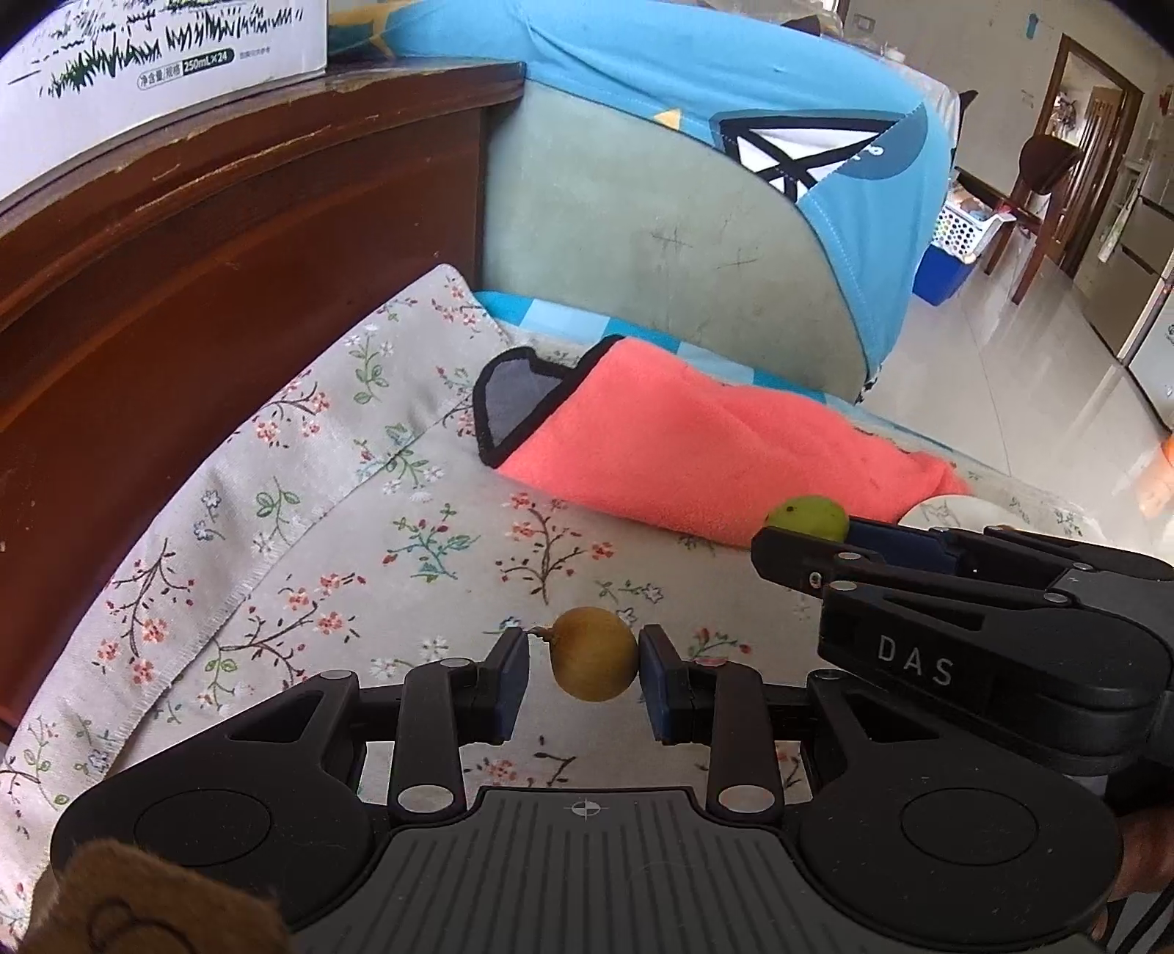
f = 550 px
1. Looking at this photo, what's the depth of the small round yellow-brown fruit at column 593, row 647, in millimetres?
140 millimetres
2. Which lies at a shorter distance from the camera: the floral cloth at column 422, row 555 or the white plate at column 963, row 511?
the floral cloth
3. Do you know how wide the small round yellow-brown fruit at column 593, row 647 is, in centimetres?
2.4 centimetres
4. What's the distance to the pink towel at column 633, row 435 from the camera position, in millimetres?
261 millimetres
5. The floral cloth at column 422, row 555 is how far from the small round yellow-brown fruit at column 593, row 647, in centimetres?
11.8 centimetres
